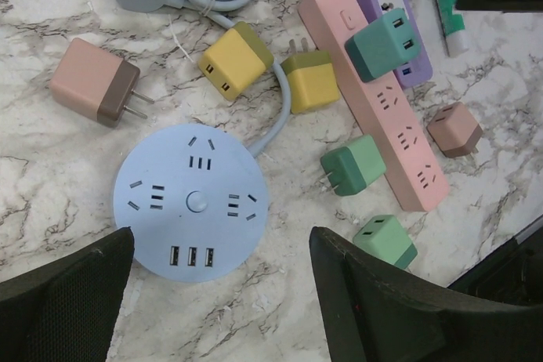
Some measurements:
Looking at the picture, would you say the dark teal plug near (383,46) is left or right of the round blue socket hub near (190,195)? Answer in JSON.
Answer:
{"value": "right"}
Moving the round blue socket hub toward the dark teal plug near (383,46): up or down, as seen in the picture? Answer in JSON.
Answer:
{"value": "up"}
Horizontally in the photo, is the path from the round blue socket hub to the pink power strip to the right or to the left? Answer in JSON.
Answer:
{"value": "right"}
Would carrying the brown-pink plug near (455,129) to the round blue socket hub move it farther from the camera or closer to the camera? Answer in JSON.
Answer:
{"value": "closer"}
